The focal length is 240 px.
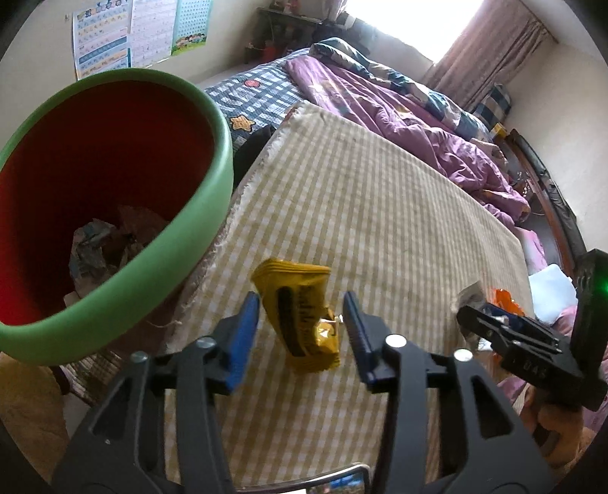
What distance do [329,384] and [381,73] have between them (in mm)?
1798

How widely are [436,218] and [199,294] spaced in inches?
10.52

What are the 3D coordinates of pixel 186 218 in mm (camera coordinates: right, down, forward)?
(-49, -12, 88)

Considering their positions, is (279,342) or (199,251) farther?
(279,342)

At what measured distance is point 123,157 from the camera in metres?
0.194

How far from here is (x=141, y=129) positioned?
0.175 metres

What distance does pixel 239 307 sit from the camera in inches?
5.49

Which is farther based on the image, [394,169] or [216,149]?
[394,169]

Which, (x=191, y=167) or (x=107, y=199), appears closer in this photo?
(x=191, y=167)

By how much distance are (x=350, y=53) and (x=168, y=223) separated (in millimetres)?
1762

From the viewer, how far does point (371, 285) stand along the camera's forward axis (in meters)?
0.181

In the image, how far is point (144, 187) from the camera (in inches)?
9.42

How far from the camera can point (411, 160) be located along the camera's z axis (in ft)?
0.997

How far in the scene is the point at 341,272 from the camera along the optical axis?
0.582 feet

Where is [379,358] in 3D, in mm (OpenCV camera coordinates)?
(26, 39, 72)

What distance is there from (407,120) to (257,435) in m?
1.430

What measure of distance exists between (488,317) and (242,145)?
29.24 inches

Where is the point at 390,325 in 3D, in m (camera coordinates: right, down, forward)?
(0.068, 0.063, 0.169)

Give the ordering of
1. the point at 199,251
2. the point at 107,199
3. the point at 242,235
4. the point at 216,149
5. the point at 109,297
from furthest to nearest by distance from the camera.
1. the point at 107,199
2. the point at 242,235
3. the point at 216,149
4. the point at 199,251
5. the point at 109,297

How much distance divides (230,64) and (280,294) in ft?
8.762

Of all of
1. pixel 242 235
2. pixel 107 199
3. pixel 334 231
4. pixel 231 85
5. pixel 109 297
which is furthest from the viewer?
pixel 231 85

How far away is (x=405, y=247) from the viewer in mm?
216

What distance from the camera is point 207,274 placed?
0.456 feet
